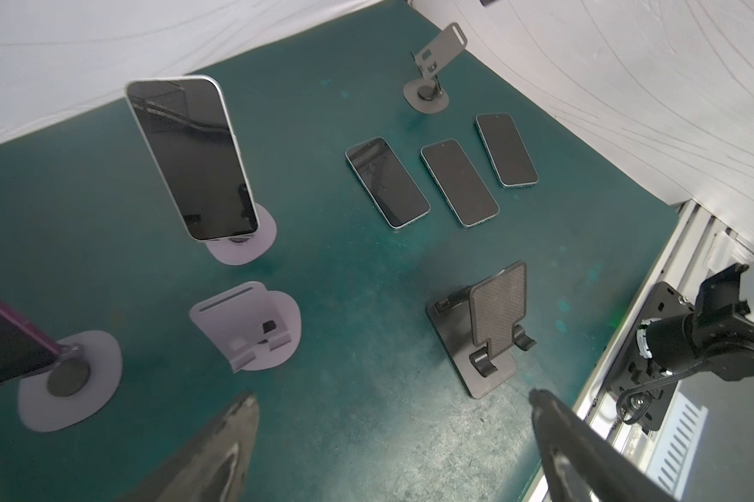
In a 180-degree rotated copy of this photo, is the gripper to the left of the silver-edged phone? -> yes
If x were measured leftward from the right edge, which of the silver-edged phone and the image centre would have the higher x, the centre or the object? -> the object
